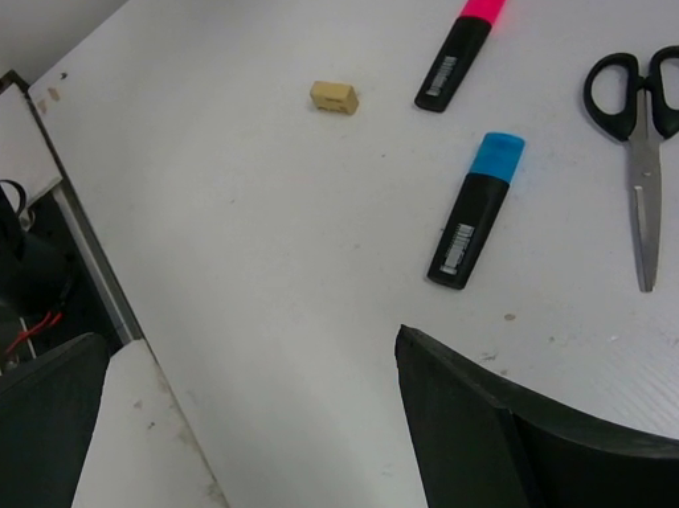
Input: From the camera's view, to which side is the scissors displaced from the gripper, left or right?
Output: right
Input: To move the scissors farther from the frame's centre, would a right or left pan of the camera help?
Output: left
